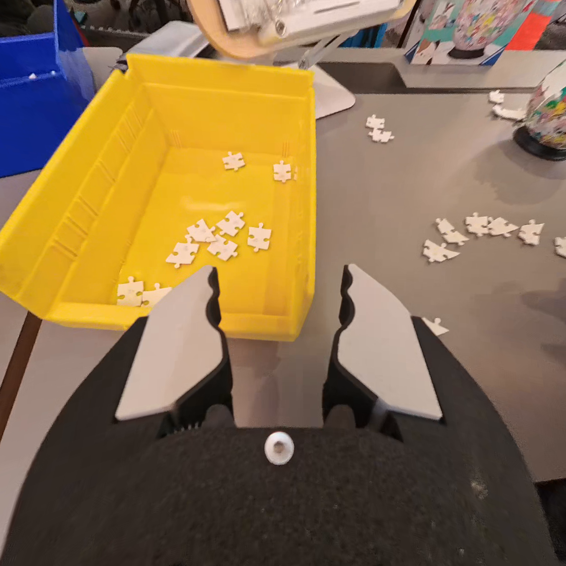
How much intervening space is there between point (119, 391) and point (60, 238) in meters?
0.20

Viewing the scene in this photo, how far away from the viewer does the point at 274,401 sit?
215 mm

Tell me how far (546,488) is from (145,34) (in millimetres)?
2953

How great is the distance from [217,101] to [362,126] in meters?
0.24

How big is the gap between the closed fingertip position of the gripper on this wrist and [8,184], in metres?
0.44

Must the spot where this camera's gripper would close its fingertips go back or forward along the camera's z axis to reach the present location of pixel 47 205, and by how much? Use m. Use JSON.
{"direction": "forward", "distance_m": 0.042}

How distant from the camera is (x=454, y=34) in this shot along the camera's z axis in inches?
18.21

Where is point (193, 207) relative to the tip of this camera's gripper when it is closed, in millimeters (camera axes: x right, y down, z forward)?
(-114, -88, 161)

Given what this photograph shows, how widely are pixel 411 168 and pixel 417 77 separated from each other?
0.918 ft

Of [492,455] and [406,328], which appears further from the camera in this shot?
[406,328]

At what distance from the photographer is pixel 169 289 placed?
0.25 meters

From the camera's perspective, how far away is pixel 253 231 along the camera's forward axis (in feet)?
0.95

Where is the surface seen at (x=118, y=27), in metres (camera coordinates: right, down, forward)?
(-1.332, -2.069, 1.921)

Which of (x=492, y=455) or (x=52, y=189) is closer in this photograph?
(x=492, y=455)

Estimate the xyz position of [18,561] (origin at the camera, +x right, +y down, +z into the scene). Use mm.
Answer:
(-43, 46, 39)

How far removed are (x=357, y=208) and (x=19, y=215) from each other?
0.33 meters

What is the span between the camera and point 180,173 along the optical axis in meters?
0.33

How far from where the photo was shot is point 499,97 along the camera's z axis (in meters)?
0.45

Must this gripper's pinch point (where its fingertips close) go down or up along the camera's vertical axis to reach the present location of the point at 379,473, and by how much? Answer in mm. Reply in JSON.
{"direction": "down", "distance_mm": 46}

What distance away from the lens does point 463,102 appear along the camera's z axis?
0.45 meters

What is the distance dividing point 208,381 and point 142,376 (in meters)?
0.02

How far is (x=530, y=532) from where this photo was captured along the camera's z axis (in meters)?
0.04

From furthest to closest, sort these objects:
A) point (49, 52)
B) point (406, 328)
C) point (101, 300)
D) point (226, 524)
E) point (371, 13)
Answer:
point (49, 52) → point (371, 13) → point (101, 300) → point (406, 328) → point (226, 524)

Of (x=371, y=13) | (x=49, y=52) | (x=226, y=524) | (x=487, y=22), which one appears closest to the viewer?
(x=226, y=524)

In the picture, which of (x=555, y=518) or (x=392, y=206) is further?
(x=392, y=206)

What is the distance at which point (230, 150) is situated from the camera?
0.35 metres

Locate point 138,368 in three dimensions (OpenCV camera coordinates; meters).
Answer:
(-0.043, 0.025, 0.070)
